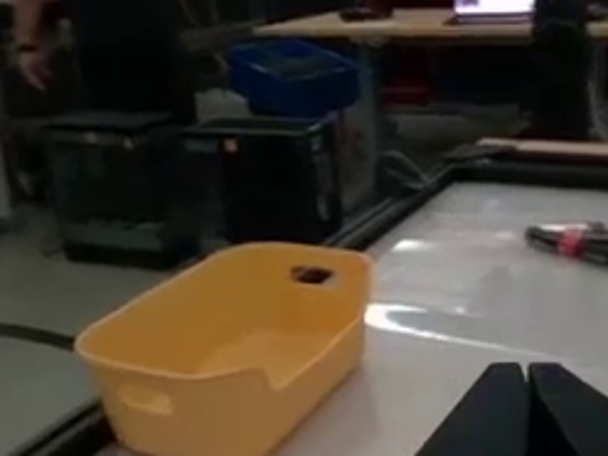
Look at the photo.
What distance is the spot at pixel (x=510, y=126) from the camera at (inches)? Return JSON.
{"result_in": 139.6}
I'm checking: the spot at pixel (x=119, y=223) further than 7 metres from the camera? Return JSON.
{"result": false}
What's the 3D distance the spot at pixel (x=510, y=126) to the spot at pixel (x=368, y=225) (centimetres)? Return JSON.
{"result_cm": 305.0}
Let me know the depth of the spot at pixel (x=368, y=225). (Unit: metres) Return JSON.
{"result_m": 0.664}
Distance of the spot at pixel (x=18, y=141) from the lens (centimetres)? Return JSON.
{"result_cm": 372.7}
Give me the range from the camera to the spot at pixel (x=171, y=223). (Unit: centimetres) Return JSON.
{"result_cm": 297.0}
